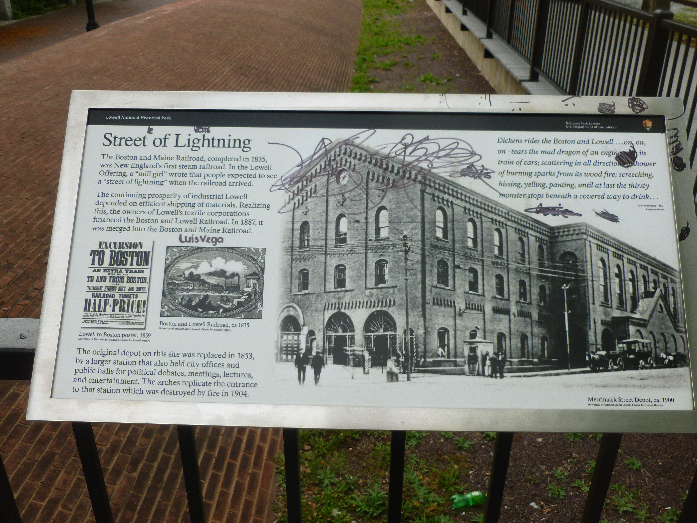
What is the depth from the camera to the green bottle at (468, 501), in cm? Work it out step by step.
Edge pixels: (451, 502), (486, 496)
True size parallel to the image plane ≈ 20.0 cm
Size in pixels = √((486 − 451)² + (502 − 496)²) = 36 px
Focal length ≈ 630 px
Depth = focal length × true size / size in pixels = 630 × 20.0 / 36 = 350.0 cm
